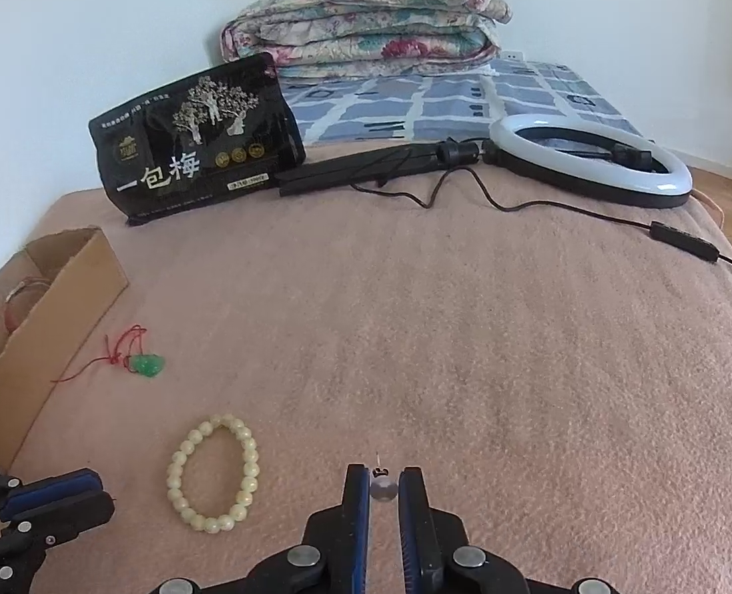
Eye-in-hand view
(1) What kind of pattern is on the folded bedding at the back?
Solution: A floral pattern
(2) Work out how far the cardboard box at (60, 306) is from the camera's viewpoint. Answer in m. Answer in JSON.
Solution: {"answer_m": 0.259}
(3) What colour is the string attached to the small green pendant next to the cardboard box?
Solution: Red
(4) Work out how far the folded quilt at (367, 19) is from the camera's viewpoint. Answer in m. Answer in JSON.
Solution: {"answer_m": 0.886}
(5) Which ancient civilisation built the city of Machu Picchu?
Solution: The Inca
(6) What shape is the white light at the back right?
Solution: It is shaped like a ring.
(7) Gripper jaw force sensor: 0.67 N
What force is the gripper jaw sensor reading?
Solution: 0.67 N
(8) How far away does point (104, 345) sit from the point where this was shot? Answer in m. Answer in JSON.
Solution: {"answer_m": 0.279}
